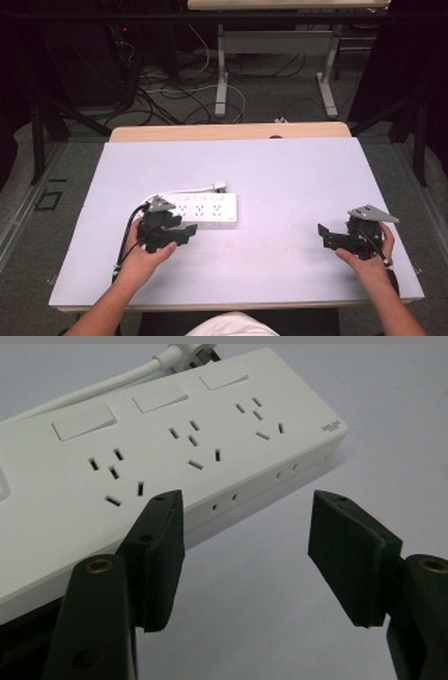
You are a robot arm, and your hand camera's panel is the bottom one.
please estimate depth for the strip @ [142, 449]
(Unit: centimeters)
about 15.5 cm
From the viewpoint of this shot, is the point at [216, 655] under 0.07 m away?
no
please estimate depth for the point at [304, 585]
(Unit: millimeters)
about 159 mm
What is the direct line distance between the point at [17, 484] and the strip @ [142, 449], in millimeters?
about 58 mm
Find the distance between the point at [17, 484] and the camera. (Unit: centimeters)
about 13.7 cm
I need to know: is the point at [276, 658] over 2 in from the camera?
yes
